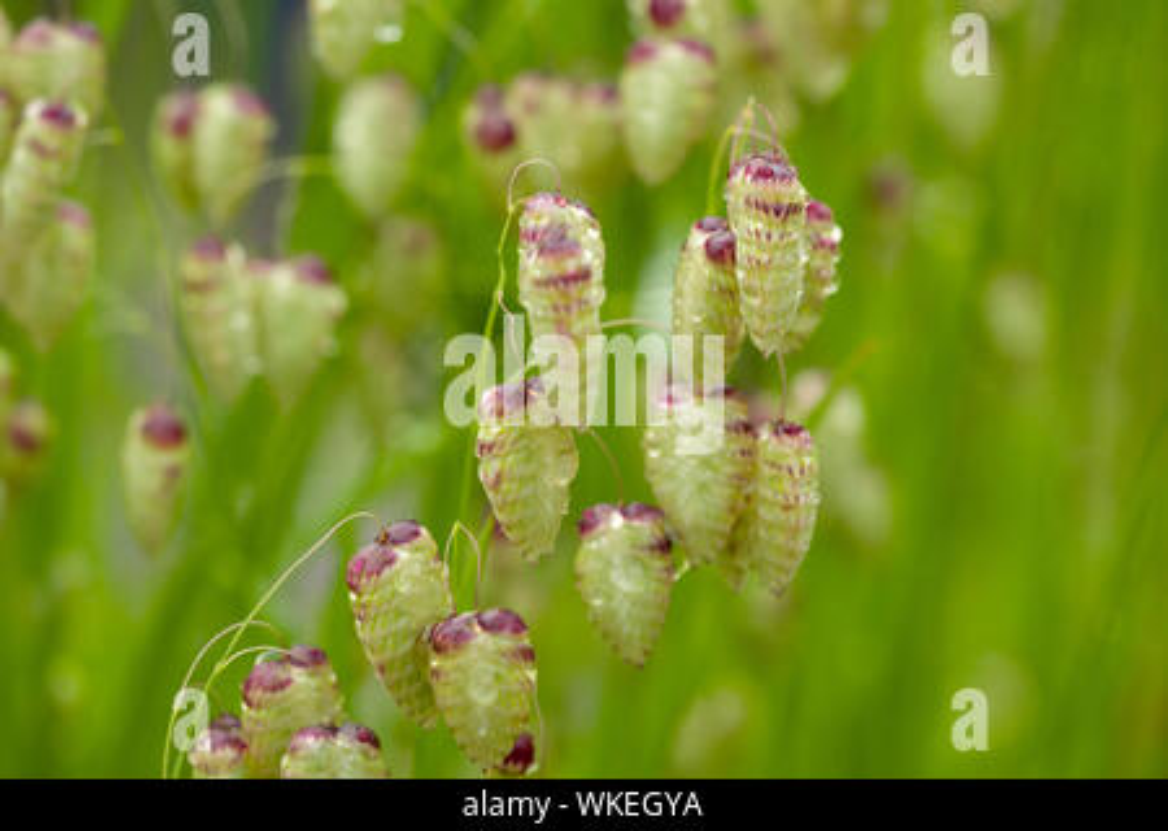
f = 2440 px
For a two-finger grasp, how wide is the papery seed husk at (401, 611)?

0.7 cm.

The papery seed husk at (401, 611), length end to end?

1.4 cm.

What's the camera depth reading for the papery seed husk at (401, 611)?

17.5 cm.

